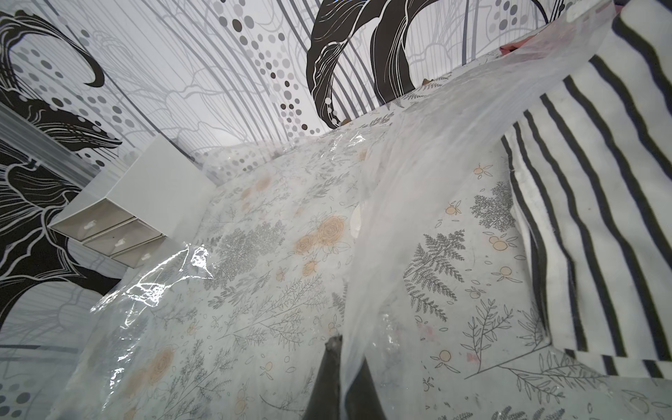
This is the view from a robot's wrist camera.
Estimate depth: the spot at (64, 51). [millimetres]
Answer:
396 mm
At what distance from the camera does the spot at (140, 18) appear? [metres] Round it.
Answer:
0.38 m
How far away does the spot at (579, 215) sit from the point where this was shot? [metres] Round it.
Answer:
0.17 m
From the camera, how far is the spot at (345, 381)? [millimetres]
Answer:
71 mm
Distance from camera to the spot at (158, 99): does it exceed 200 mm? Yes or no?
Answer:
Yes
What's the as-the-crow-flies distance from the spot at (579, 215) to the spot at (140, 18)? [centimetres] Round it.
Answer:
61 cm
